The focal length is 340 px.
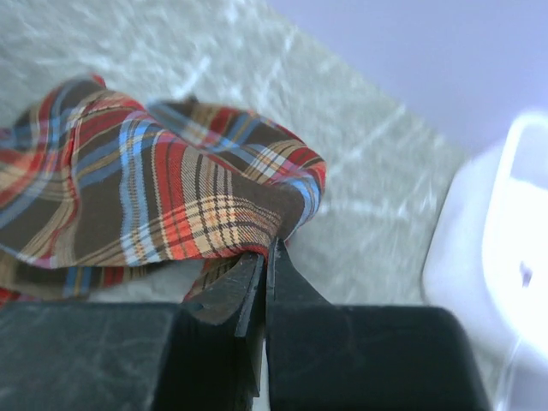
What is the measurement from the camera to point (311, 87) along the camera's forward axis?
562mm

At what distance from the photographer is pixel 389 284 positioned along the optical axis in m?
0.495

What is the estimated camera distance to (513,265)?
0.511m

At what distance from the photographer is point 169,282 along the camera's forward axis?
0.402 metres

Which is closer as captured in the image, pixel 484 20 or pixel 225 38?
pixel 484 20

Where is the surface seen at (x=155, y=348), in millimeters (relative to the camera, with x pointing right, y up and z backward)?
(-12, -14, -32)

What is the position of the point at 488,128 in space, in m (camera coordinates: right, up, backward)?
(0.356, 0.129, -0.573)

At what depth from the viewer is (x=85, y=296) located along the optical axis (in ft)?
1.197

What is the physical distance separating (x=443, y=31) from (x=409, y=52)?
59 millimetres

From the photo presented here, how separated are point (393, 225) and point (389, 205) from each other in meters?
0.033

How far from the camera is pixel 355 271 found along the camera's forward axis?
1.590 feet

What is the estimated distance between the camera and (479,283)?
39.6cm

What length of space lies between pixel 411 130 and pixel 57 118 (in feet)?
1.760

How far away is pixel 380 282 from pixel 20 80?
21.61 inches

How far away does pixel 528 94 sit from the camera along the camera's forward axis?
497mm

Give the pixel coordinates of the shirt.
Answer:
[163, 180]

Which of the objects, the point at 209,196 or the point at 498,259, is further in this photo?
the point at 498,259
